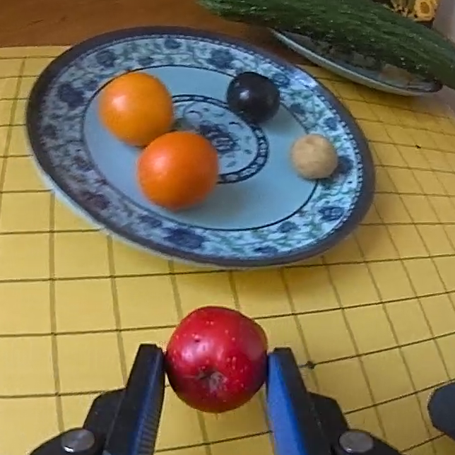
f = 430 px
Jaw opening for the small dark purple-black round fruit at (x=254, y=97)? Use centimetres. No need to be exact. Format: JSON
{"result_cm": 3}

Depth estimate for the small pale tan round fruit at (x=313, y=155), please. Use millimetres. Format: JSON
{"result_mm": 200}

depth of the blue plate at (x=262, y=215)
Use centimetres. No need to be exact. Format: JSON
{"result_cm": 19}

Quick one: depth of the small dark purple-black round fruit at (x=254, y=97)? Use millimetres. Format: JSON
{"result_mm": 215}

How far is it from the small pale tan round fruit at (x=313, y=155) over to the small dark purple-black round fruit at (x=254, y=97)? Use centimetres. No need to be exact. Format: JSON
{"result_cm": 5}

